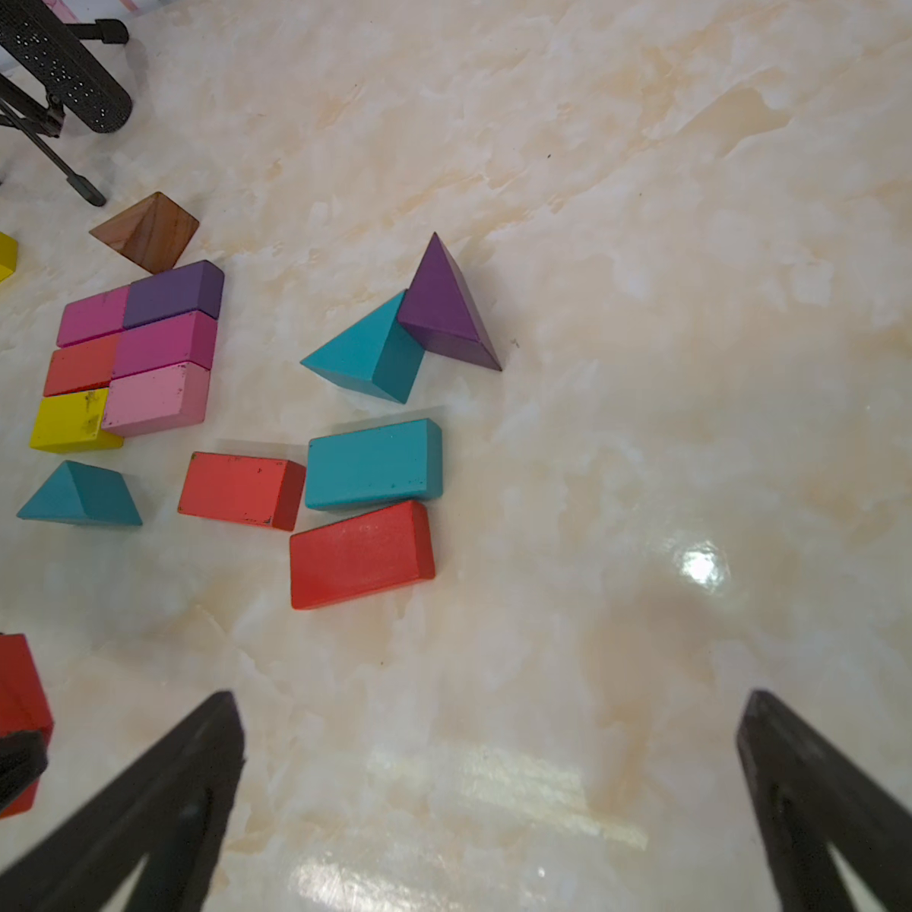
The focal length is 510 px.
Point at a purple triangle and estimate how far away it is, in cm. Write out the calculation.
Position in the image: (447, 313)
Opposite edges: (405, 328), (471, 300)
Apparent span = sqrt((471 - 405)^2 + (328 - 300)^2) = 72 px
Physical span ≈ 3.0 cm
Distance from the camera = focal length * physical span / apparent span = 510 * 3.0 / 72 = 21.2 cm
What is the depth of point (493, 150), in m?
0.265
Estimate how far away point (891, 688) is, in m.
0.153
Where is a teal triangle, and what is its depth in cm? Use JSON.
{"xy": [367, 353], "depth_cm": 21.7}
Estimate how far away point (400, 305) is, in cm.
21.8
